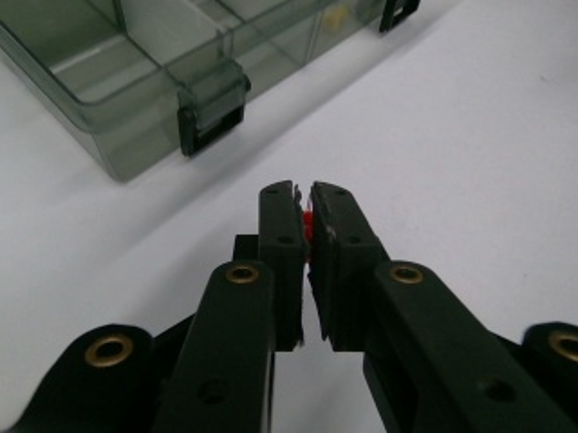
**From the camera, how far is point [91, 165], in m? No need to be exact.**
0.14 metres.

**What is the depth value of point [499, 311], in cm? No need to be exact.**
14 centimetres.

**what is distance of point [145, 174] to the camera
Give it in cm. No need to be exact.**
14 centimetres.

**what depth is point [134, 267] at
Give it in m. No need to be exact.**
0.12 metres.

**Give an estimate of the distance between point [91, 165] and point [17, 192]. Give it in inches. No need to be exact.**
1 inch.

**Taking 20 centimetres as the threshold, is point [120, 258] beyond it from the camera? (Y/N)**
N.

